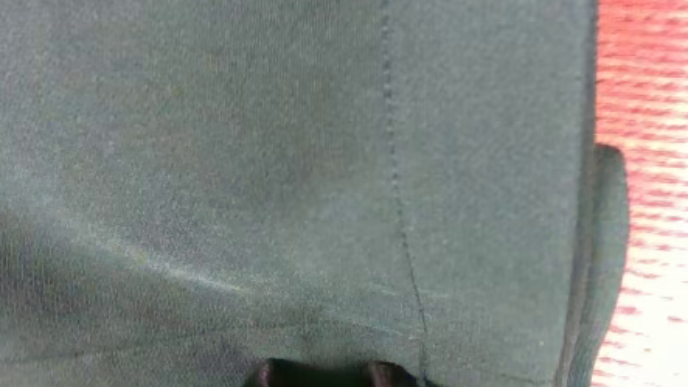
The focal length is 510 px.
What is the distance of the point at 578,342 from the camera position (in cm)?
8.6

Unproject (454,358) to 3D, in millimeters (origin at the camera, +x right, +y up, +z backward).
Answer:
(19, -29, -87)

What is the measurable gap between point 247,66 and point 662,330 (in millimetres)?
84

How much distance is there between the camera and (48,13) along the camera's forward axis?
0.09m

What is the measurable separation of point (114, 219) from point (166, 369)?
1.28 inches

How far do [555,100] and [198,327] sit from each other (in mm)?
77

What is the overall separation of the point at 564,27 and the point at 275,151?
0.166 feet

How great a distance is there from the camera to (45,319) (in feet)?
0.35

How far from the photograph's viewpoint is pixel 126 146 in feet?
0.31

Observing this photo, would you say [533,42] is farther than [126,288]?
No

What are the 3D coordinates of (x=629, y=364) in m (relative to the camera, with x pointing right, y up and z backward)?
(0.050, -0.030, -0.087)

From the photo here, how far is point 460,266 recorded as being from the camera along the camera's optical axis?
0.09 m

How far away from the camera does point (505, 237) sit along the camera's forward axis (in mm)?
83

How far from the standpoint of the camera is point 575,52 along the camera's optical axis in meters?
0.08

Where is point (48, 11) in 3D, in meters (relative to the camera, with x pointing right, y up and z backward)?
(-0.054, 0.033, -0.092)

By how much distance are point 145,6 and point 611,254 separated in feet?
0.30

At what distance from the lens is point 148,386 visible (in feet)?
0.34

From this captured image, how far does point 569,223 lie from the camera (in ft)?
0.27

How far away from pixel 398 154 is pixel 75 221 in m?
0.06
